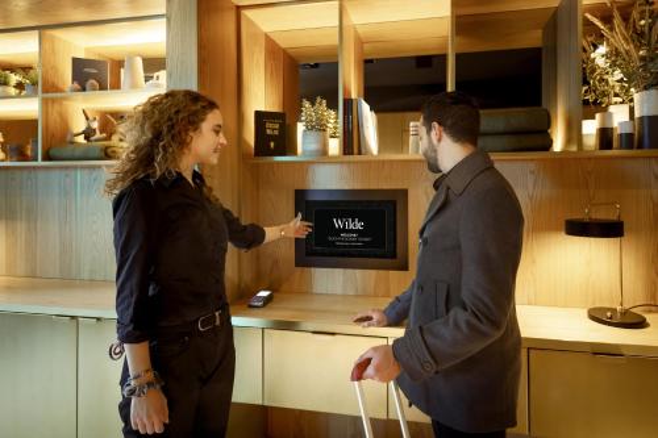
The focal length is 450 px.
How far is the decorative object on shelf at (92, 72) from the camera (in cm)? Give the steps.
Endpoints: (71, 75), (108, 75)
Actual span ≈ 19.2 cm
Span in pixels = 108 - 71 = 37 px
Depth = focal length · actual span / span in pixels = 450 · 19.2 / 37 = 233.5 cm
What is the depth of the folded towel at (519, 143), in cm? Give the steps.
Endpoints: (478, 143), (552, 141)
Actual span ≈ 30.3 cm
Span in pixels = √((552 - 478)² + (143 - 141)²) = 74 px
Depth = focal length · actual span / span in pixels = 450 · 30.3 / 74 = 184.3 cm
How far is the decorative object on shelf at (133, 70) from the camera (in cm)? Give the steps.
Endpoints: (133, 55), (133, 89)
Actual span ≈ 16.3 cm
Span in pixels = 89 - 55 = 34 px
Depth = focal length · actual span / span in pixels = 450 · 16.3 / 34 = 215.7 cm
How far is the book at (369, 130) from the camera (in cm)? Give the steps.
Endpoints: (363, 99), (367, 155)
Actual span ≈ 25.2 cm
Span in pixels = √((367 - 363)² + (155 - 99)²) = 56 px
Depth = focal length · actual span / span in pixels = 450 · 25.2 / 56 = 202.5 cm
